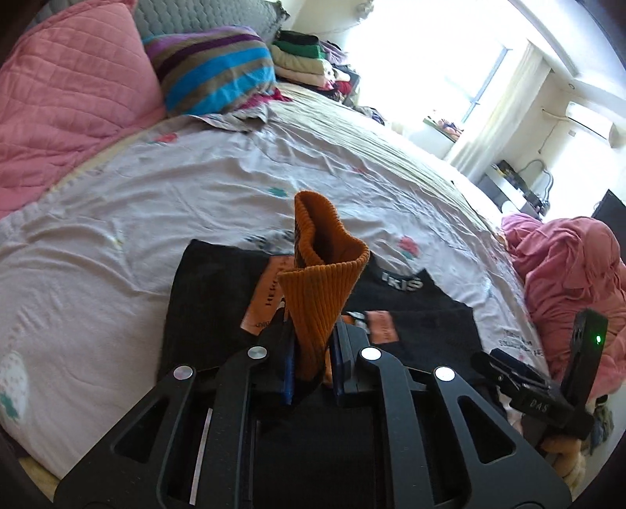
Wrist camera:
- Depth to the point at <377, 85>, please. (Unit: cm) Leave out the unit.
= 218.9
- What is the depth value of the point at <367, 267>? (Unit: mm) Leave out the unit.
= 361
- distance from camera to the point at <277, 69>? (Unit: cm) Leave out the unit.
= 139.3
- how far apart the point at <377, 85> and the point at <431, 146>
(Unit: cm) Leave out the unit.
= 98.0
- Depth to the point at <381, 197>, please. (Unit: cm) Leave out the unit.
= 57.8
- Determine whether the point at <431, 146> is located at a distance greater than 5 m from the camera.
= No.
